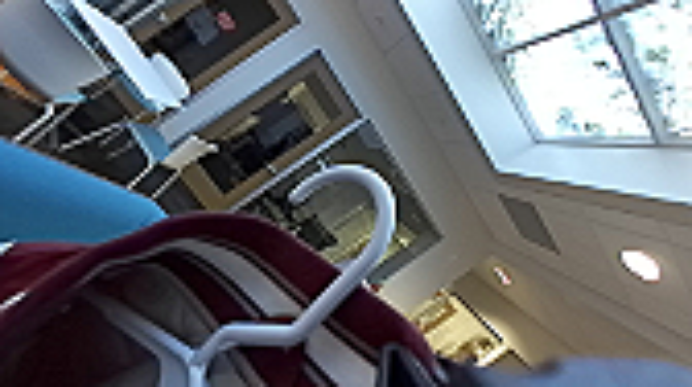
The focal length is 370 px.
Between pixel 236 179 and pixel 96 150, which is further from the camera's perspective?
pixel 236 179

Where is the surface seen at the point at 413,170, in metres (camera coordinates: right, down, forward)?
(0.732, -0.328, 3.716)

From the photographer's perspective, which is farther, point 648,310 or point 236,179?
point 236,179

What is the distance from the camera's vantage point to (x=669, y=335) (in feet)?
7.90

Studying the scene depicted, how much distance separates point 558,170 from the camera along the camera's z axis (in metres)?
2.56

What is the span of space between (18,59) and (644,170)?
3.14 metres

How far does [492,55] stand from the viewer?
3029mm

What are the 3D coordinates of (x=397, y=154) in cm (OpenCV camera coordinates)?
(56.2, -49.0, 368.8)

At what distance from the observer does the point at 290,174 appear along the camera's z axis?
12.571 ft

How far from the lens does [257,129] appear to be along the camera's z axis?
3741 millimetres

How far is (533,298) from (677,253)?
202.8 cm

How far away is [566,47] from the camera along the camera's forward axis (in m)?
2.44

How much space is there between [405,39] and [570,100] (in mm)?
1403

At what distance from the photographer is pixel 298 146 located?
12.215 feet

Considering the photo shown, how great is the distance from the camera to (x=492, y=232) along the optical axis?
12.608 ft

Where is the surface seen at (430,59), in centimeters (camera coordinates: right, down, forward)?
(73.4, -118.2, 303.0)

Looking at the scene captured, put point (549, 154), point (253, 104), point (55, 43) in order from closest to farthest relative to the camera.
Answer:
1. point (55, 43)
2. point (549, 154)
3. point (253, 104)

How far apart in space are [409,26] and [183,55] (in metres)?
2.18

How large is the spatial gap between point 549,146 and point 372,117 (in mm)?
1585

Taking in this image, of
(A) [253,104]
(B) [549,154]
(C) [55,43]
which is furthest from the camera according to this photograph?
(A) [253,104]

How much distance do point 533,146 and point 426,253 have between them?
1.47 meters

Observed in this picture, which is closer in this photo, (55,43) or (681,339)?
(55,43)

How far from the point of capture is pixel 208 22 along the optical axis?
3.59 m
